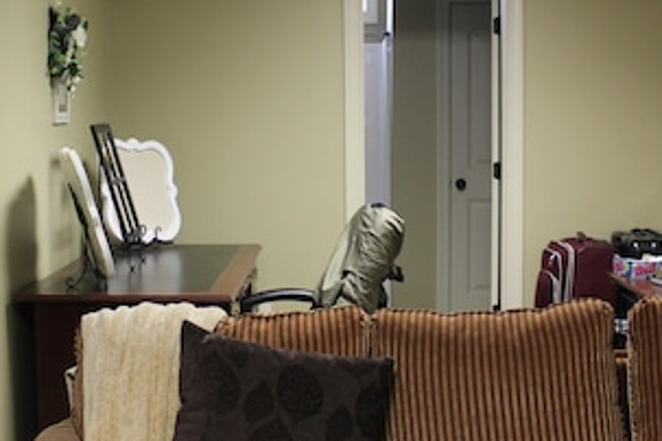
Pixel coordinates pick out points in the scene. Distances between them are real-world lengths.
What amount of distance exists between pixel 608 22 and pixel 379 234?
2209 mm

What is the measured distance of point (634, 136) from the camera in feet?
18.2

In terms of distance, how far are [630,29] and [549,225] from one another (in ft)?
3.45

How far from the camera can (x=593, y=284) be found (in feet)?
17.0

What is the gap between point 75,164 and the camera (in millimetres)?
3930

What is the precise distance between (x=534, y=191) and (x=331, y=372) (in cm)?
328

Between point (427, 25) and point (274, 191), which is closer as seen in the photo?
point (274, 191)

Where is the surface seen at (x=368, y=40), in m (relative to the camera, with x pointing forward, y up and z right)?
(7.54, 1.23, 0.25)

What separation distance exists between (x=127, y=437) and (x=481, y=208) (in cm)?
441

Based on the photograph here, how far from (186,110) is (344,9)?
93 cm

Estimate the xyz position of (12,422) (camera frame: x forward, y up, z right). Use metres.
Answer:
(3.94, -0.73, -1.15)

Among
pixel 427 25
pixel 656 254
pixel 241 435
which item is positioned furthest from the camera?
pixel 427 25

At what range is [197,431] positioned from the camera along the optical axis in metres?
2.42

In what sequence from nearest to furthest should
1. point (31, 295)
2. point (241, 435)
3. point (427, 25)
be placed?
point (241, 435) < point (31, 295) < point (427, 25)

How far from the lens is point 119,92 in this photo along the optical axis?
5525mm

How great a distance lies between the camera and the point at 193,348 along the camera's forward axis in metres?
2.52

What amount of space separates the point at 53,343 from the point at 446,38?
3.54 m

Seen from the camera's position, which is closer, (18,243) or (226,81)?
(18,243)

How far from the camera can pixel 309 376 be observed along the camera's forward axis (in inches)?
96.3

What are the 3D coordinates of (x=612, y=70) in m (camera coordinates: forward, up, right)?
(5.54, 0.75, 1.40)

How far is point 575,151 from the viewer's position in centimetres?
555

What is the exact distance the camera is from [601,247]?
5.21 m

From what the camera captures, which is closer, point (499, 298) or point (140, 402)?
point (140, 402)
